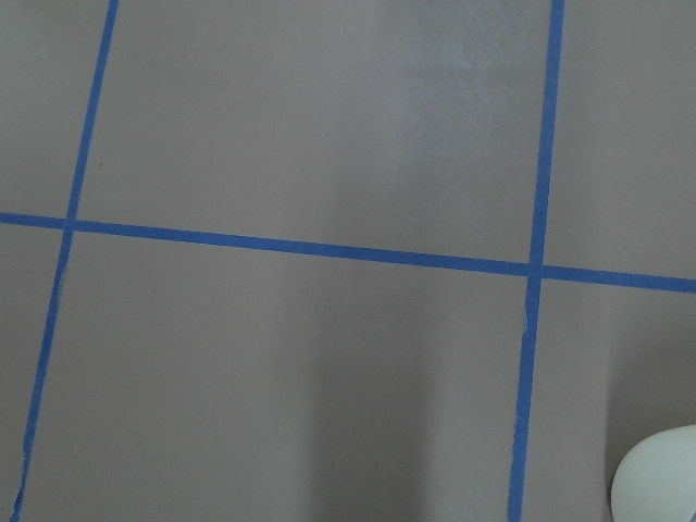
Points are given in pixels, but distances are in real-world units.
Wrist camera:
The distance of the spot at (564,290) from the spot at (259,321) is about 24.0 cm.
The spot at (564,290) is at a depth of 37.6 cm.
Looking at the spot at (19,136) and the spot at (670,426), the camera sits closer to the spot at (670,426).
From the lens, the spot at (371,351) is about 39.5 cm away.
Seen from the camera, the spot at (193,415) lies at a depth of 41.3 cm.
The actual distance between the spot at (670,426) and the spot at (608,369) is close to 5.6 cm.
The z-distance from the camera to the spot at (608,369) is 36.4 cm.
